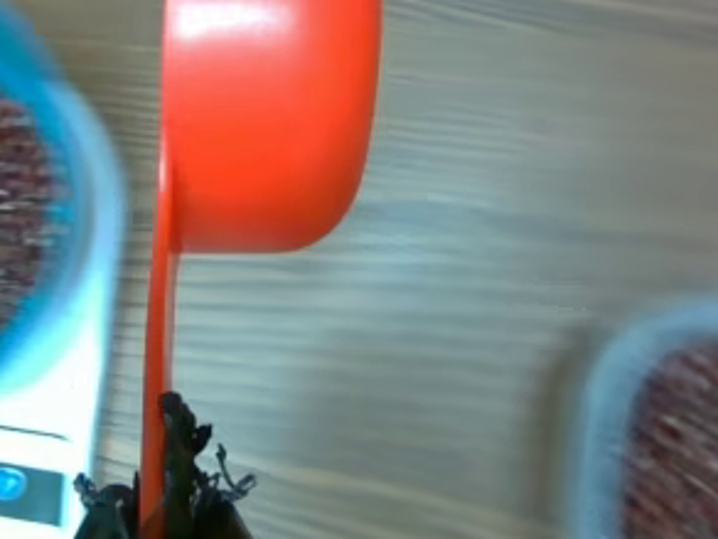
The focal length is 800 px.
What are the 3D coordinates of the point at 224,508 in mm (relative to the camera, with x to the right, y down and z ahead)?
(-15, 26, 86)

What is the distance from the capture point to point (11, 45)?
0.27m

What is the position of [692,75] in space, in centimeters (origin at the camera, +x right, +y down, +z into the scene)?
(13.3, -8.0, 36.0)

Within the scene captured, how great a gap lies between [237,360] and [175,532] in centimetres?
26.4

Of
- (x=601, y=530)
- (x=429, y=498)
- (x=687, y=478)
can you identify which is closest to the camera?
(x=601, y=530)

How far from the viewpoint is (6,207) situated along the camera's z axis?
294 millimetres

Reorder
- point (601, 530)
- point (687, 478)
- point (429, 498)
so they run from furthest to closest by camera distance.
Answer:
point (429, 498)
point (687, 478)
point (601, 530)

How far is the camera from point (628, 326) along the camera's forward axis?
0.35 metres

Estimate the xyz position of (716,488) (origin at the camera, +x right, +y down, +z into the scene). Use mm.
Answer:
(119, 75, 309)

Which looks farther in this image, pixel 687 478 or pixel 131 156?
pixel 131 156

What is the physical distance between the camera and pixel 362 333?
34.4 centimetres

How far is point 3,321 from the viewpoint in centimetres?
29.5

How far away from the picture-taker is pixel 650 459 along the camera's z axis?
0.30 metres

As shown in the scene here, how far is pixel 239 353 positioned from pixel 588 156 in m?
0.17

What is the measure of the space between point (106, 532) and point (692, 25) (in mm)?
351

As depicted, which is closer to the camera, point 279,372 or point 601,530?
point 601,530

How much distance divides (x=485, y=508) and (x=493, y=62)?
184mm

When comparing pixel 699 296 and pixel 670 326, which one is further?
pixel 699 296

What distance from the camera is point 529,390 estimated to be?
0.35m

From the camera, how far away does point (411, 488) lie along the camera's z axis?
0.34 m

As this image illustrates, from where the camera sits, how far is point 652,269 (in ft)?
1.16

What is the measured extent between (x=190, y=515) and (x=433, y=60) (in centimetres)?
30.0

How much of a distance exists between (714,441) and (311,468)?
145mm
